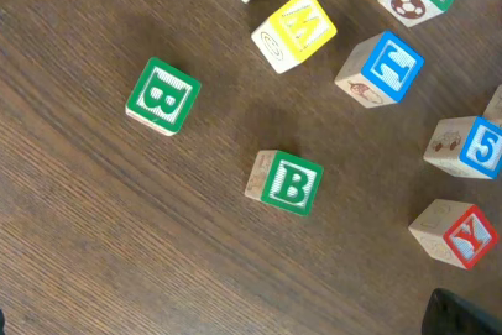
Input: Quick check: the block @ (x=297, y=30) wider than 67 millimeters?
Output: no
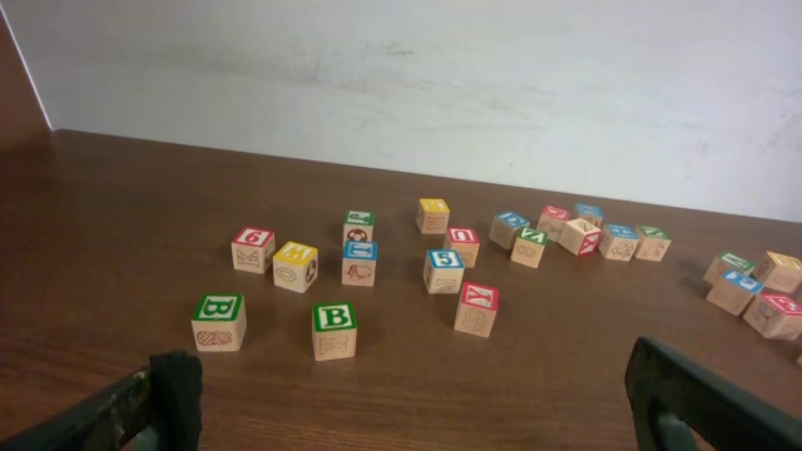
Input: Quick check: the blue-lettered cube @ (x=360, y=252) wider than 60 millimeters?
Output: no
